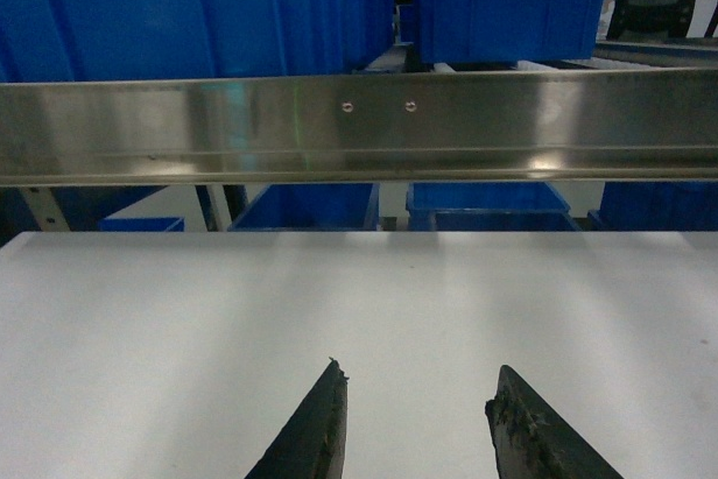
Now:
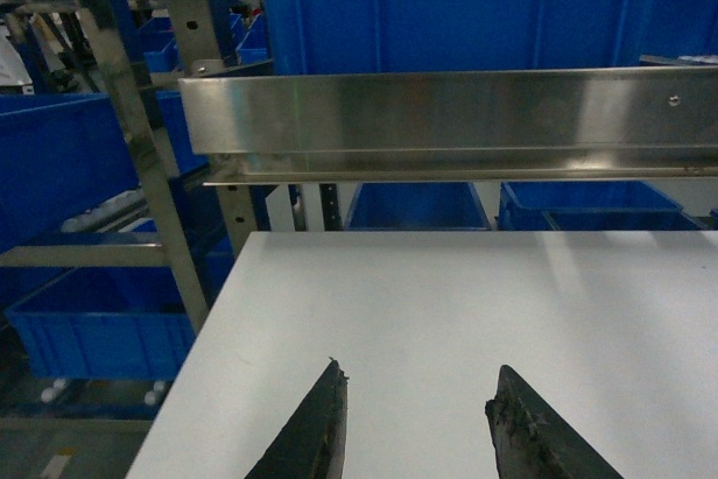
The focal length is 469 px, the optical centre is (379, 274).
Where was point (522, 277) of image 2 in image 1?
[237, 277]
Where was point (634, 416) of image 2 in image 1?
[235, 410]
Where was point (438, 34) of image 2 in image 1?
[116, 45]
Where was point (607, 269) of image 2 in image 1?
[322, 270]
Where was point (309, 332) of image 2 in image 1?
[6, 328]
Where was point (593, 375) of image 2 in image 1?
[229, 371]
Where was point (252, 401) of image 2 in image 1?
out of view
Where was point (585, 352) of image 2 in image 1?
[239, 349]
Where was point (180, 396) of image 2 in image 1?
out of view
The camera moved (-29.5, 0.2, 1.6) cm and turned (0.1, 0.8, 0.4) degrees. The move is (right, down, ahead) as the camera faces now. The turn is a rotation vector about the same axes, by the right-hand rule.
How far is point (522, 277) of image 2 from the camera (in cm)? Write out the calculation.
Same point in image 1: (237, 277)
Lens distortion: small
Corrected for the turn = (237, 277) rotated by (-0.1, -0.8, -0.4) degrees = (230, 279)
Parallax in x = 230 − 522 = -292 px
Pixels from centre = 230 − 379 = -149 px
Depth = (focal length × move right − pixels from centre × move ahead) / parallax = (469 × (-29.5) − (-149) × 1.6) / (-292) = (-13835.5 − (-238.4)) / (-292) = -13597.1 / (-292) = 46.6 cm
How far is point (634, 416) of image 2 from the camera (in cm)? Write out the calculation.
Same point in image 1: (235, 410)
Lens distortion: small
Corrected for the turn = (235, 410) rotated by (-0.1, -0.8, -0.4) degrees = (229, 413)
Parallax in x = 229 − 634 = -405 px
Pixels from centre = 229 − 379 = -150 px
Depth = (focal length × move right − pixels from centre × move ahead) / parallax = (469 × (-29.5) − (-150) × 1.6) / (-405) = (-13835.5 − (-240)) / (-405) = -13595.5 / (-405) = 33.6 cm
